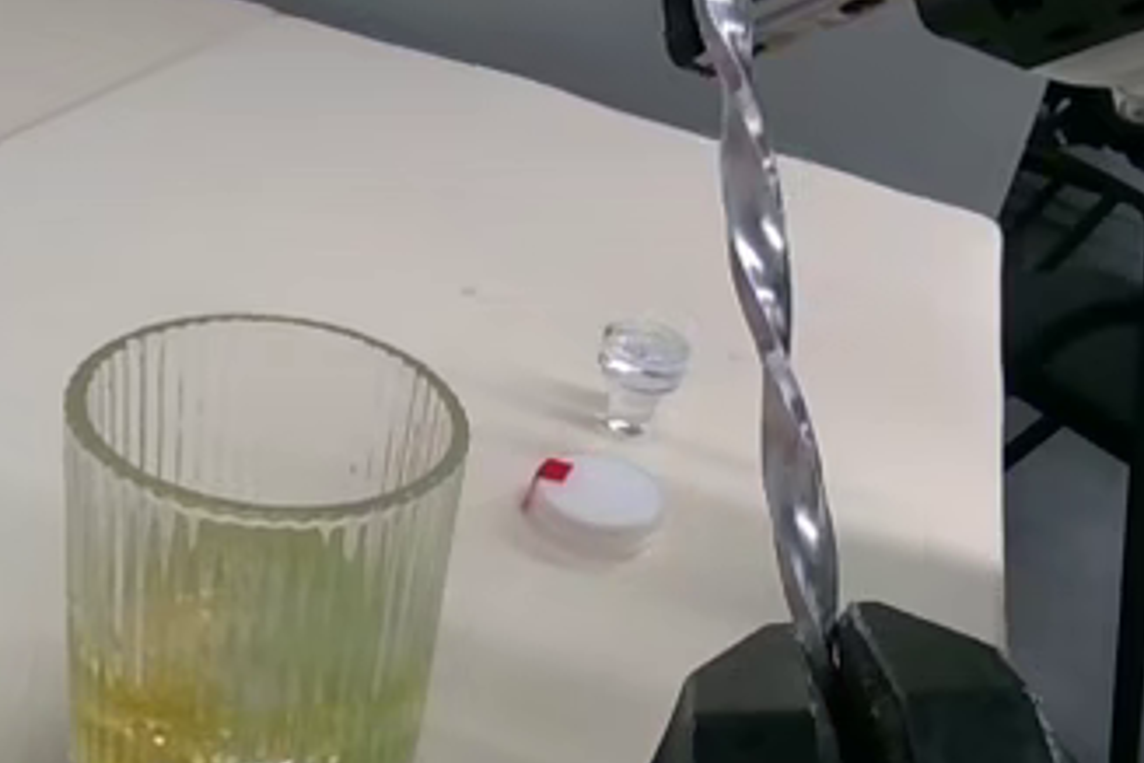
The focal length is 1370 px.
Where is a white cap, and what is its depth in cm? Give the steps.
Location: (596, 502)
Edge pixels: (533, 477), (655, 530)
Apparent size = sqrt((655 - 533)^2 + (530 - 477)^2) = 133 px
Actual size ≈ 4.1 cm
Depth = focal length * actual size / apparent size = 1370 * 4.1 / 133 = 42.2 cm
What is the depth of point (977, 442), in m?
0.515
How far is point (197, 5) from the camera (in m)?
0.715
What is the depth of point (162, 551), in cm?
23.3
